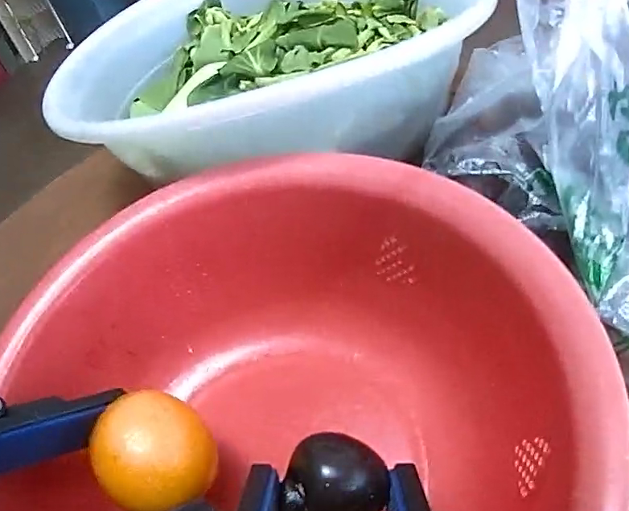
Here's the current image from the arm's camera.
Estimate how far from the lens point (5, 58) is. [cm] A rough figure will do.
235 centimetres

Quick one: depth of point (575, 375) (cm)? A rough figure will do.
10 centimetres

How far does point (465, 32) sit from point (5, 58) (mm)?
3095 millimetres

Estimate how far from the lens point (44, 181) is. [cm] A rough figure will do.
134 centimetres

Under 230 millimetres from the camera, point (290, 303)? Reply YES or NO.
YES

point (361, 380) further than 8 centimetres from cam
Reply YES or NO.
YES

